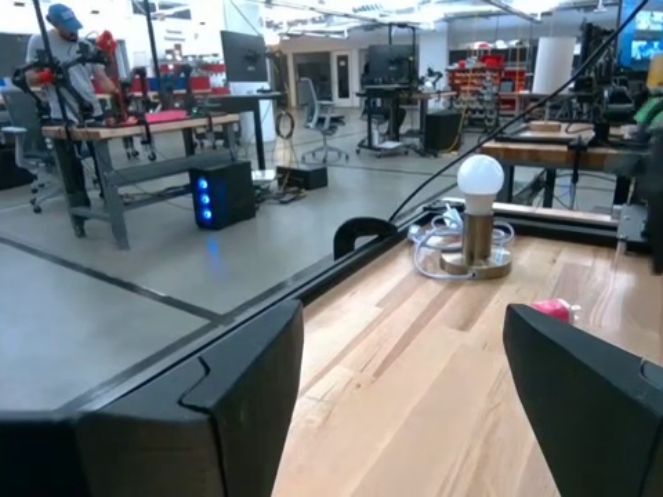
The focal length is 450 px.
the spot at pixel <322, 384> observed depth: 1.3 feet.
depth of the spot at pixel <357, 129>: 16.6 feet.
the spot at pixel <504, 471> range from camera: 0.9 feet.
the spot at pixel <417, 123> vs the spot at pixel <43, 166> farther: The spot at pixel <417, 123>.
the spot at pixel <25, 217> depth from viewpoint: 12.8 feet.
